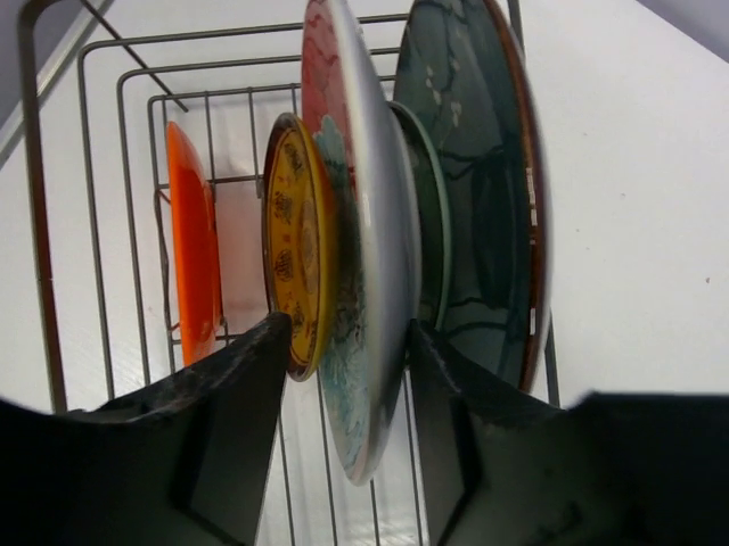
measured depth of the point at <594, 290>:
33.7 centimetres.
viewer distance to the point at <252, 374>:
10.0 centimetres.
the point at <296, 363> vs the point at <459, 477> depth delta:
20.5 centimetres.
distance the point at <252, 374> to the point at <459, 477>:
5.5 centimetres.
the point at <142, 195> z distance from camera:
33.1 centimetres.
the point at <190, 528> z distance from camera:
7.3 centimetres.
